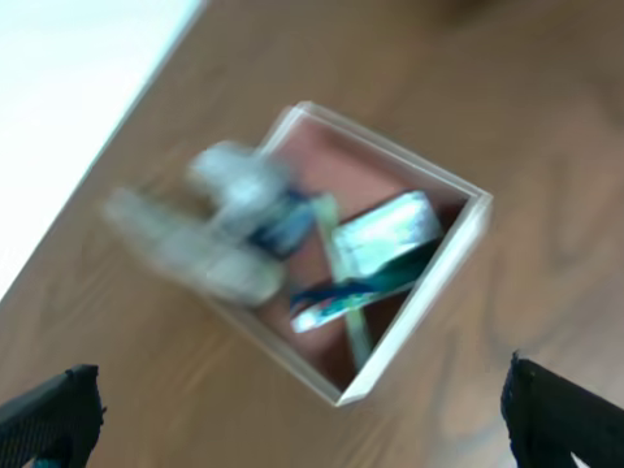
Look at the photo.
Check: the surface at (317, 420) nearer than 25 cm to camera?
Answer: nope
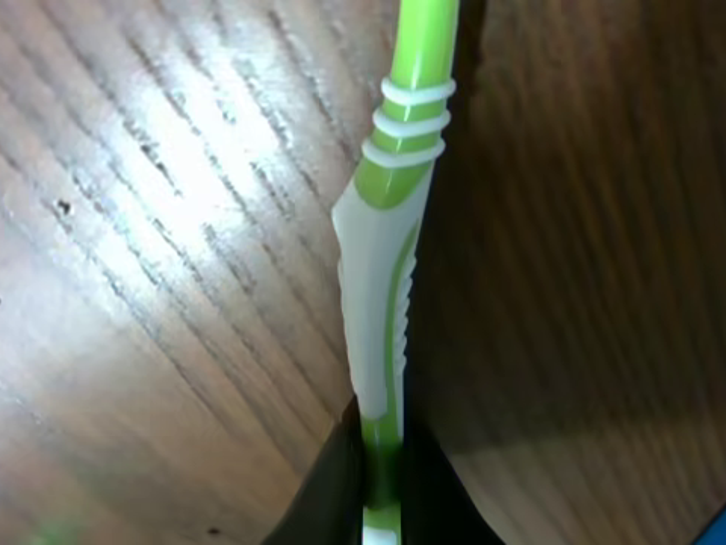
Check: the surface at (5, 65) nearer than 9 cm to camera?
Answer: yep
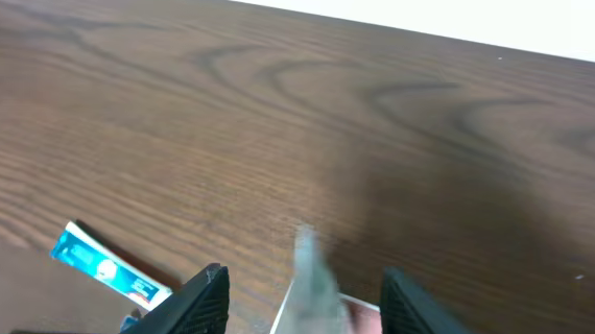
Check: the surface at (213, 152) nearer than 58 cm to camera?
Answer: yep
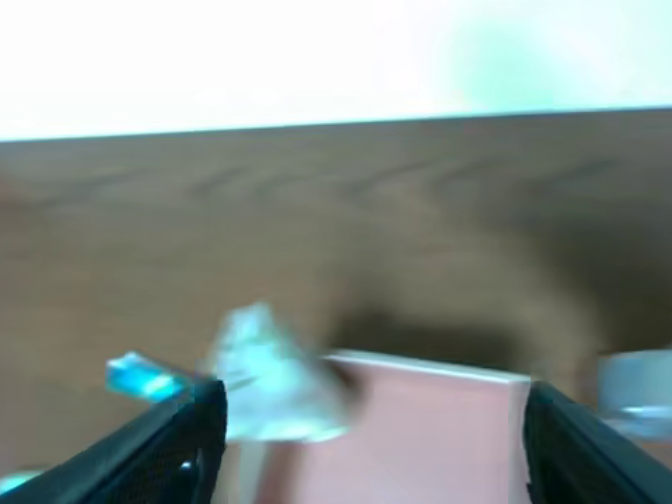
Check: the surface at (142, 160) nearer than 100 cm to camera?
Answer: yep
